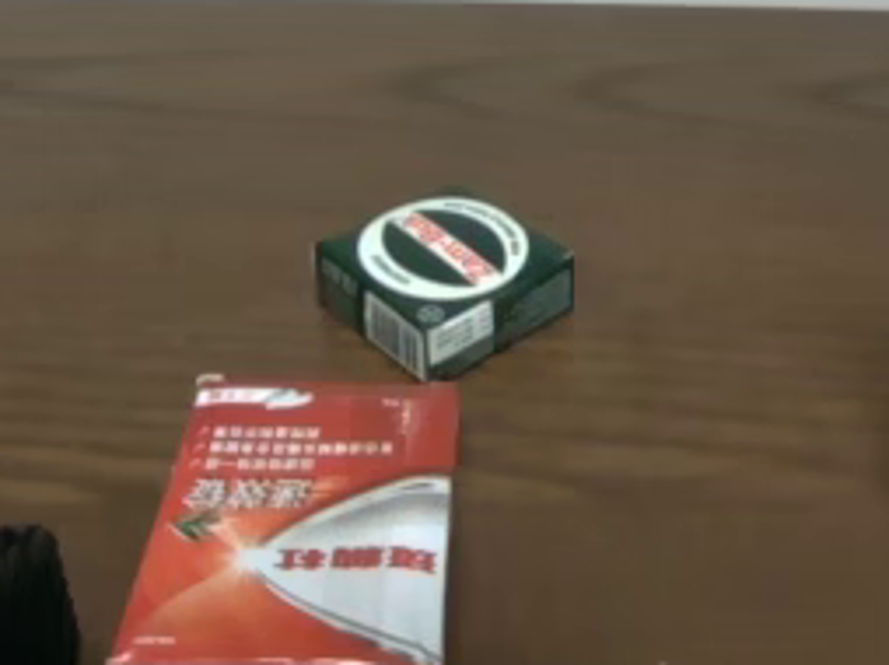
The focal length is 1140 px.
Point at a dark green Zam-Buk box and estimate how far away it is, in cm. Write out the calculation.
Location: (439, 278)
Opposite edges: (355, 324), (545, 235)
Apparent span = √((545 − 355)² + (324 − 235)²) = 210 px
True span ≈ 6.9 cm
Distance = focal length × true span / apparent span = 1140 × 6.9 / 210 = 37.5 cm
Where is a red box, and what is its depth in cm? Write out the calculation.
Location: (281, 621)
Opposite edges: (144, 557), (445, 566)
Apparent span = √((445 − 144)² + (566 − 557)²) = 301 px
True span ≈ 7.0 cm
Distance = focal length × true span / apparent span = 1140 × 7.0 / 301 = 26.5 cm
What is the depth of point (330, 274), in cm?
37.7
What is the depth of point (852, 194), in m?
0.470
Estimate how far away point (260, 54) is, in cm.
55.0
